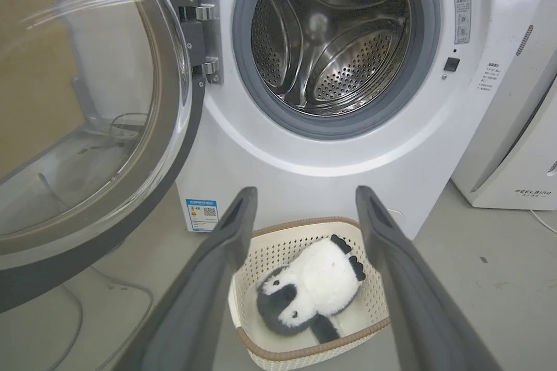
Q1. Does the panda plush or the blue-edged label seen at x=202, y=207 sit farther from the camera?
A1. The blue-edged label

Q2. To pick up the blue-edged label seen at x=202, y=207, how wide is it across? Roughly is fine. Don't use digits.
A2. Three inches

